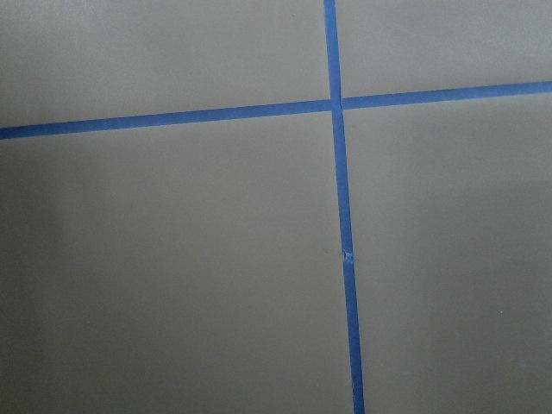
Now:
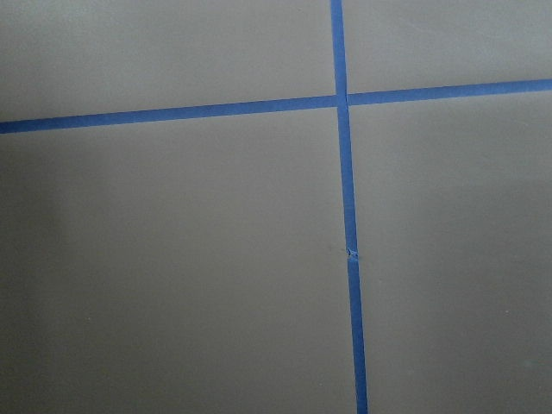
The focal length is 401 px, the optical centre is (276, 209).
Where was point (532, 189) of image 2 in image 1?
[525, 190]
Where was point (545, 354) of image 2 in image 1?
[540, 354]
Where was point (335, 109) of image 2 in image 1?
[329, 113]
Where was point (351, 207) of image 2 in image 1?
[346, 210]
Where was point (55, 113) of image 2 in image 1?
[53, 118]
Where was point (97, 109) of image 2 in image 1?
[94, 114]
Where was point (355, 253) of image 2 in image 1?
[351, 255]
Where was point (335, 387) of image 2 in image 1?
[332, 388]
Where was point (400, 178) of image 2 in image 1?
[395, 181]
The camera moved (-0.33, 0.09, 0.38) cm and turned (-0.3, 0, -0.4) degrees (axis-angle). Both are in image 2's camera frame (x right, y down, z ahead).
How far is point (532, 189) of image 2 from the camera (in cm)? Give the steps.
Match in image 1: (525, 190)
Lens distortion: small
With the camera's turn undone = (525, 190) rotated by (0.3, 0, 0.4) degrees = (525, 190)
Parallax in x = 525 − 532 = -7 px, too small to triangulate
Estimated depth ≈ 35.0 cm
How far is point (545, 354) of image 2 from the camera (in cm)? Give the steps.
Match in image 1: (540, 354)
Lens distortion: small
With the camera's turn undone = (540, 354) rotated by (0.3, 0, 0.4) degrees = (538, 353)
Parallax in x = 538 − 545 = -7 px, too small to triangulate
Estimated depth ≈ 36.1 cm
